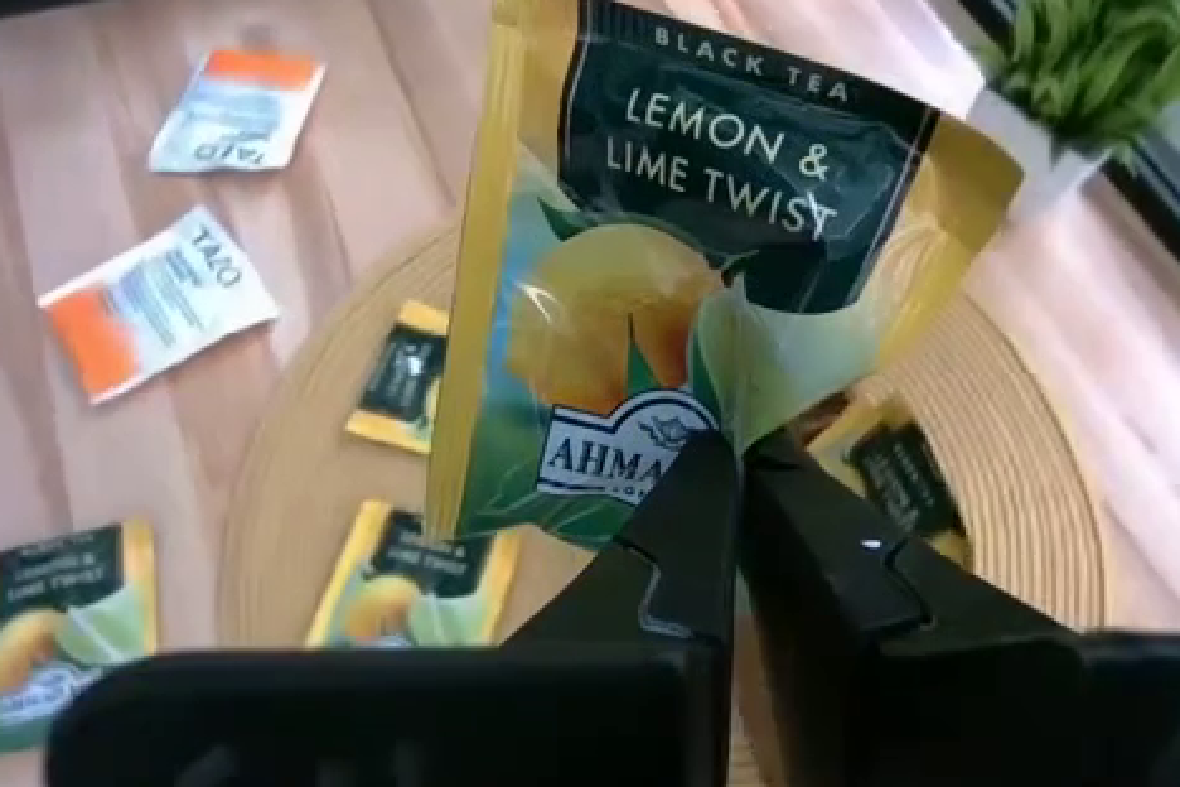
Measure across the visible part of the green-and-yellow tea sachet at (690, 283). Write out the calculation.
Actual size ≈ 6.0 cm
Opposite edges: (459, 252), (929, 317)
Size in pixels = √((929 - 459)² + (317 - 252)²) = 474 px
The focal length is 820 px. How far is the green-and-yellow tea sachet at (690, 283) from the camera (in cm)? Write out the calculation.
Distance = focal length · actual size / size in pixels = 820 · 6.0 / 474 = 10.4 cm
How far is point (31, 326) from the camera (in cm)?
35.0
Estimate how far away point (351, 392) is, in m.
0.352
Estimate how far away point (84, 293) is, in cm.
35.8
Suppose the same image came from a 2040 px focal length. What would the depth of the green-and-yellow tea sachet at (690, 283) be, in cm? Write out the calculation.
Distance = focal length · actual size / size in pixels = 2040 · 6.0 / 474 = 25.8 cm
